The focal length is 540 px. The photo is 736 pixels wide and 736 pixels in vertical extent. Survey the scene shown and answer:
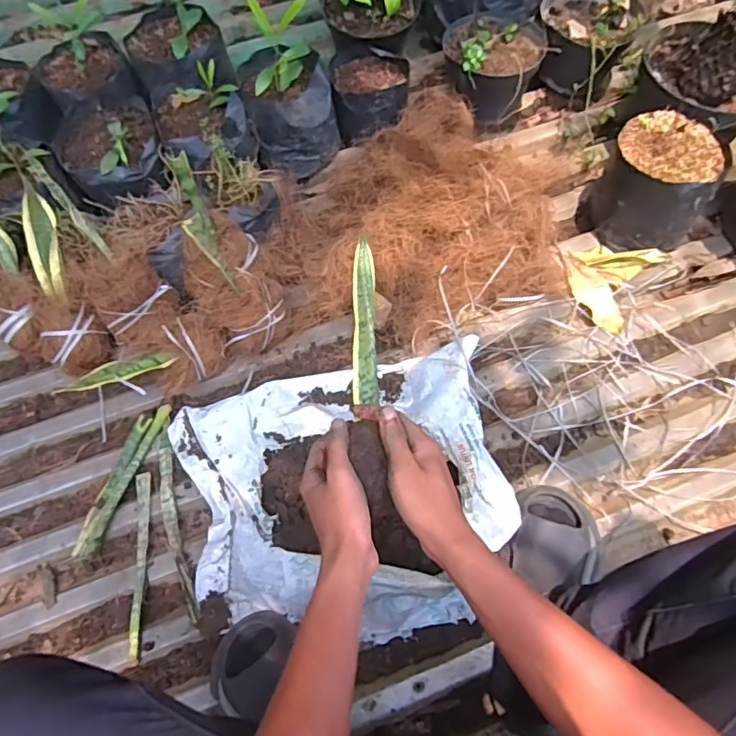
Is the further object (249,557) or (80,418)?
(80,418)

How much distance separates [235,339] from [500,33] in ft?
2.29

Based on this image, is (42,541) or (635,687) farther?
(42,541)

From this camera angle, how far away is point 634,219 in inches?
32.38

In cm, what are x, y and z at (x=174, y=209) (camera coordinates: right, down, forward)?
(-29.8, -24.3, 82.4)

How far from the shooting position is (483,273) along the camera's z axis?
2.652ft

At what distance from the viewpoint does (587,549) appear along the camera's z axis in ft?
2.21

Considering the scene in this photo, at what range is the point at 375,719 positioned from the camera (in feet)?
2.12

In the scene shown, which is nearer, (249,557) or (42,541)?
(249,557)

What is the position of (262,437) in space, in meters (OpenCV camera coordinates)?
(-0.144, 0.096, 0.738)

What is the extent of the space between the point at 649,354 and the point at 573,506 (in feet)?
0.93

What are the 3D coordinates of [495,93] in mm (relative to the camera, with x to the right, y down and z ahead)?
(210, -453, 901)

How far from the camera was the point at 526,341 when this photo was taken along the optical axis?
0.86 meters

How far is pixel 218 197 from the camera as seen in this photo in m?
0.83

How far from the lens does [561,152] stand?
0.97 meters

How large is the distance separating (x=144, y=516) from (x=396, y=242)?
20.61 inches

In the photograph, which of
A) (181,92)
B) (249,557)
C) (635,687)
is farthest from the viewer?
(181,92)

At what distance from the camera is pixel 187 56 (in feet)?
2.85

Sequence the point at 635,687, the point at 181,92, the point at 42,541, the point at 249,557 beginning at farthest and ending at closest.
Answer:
the point at 181,92, the point at 42,541, the point at 249,557, the point at 635,687

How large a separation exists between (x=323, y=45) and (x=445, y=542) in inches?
39.31

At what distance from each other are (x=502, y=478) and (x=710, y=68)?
68.2 cm

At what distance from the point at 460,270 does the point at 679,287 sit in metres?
0.37

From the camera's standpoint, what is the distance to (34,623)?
0.68 metres
